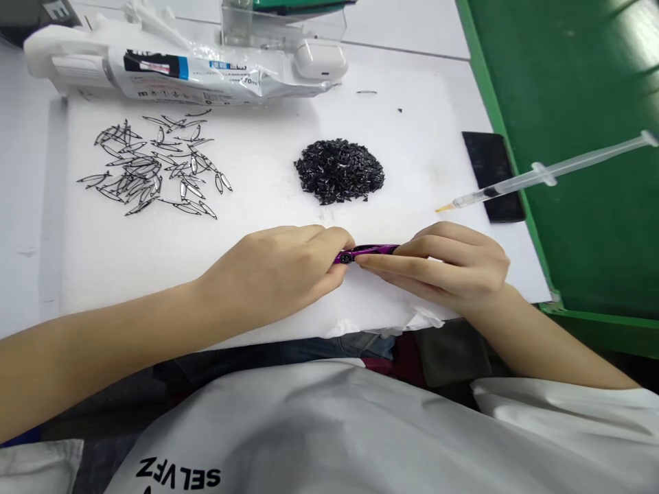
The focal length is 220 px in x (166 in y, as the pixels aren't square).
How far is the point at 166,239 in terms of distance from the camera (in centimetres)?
14.9

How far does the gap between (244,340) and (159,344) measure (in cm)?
7.8

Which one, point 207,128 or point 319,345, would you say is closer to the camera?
point 207,128

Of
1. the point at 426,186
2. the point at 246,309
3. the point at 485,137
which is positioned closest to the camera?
the point at 246,309

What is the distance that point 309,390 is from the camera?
25.8 cm

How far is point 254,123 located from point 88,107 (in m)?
0.144

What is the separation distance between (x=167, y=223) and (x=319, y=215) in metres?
0.138

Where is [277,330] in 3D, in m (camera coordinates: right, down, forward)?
(-0.043, 0.093, 0.175)

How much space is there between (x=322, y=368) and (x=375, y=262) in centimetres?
24.3

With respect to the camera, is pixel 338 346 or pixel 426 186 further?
pixel 338 346

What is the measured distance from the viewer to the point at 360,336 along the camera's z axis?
1.136 feet

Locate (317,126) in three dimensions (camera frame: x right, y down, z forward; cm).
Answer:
(-1.5, -16.7, 23.2)

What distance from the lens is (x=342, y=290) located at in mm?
206

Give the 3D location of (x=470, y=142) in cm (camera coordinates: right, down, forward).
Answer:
(16.4, -17.0, 32.3)

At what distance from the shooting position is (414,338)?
0.791 meters

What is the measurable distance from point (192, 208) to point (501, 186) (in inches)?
10.32

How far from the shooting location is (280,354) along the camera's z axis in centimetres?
32.9

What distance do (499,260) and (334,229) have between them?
10.4cm

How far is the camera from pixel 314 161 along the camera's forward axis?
0.211 metres

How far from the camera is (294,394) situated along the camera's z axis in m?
0.254

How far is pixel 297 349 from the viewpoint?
342 millimetres

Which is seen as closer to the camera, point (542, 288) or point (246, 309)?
point (246, 309)

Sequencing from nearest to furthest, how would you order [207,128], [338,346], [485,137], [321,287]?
[321,287] < [207,128] < [485,137] < [338,346]
